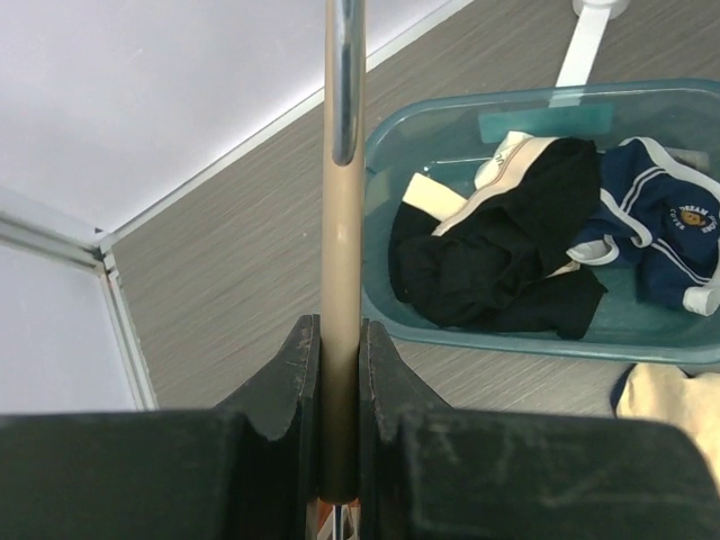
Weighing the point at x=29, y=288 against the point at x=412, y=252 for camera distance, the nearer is the point at x=412, y=252.
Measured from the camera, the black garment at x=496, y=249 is 421 millimeters away.
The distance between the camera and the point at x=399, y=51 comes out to 632 millimeters.
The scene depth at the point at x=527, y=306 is 439 millimeters.
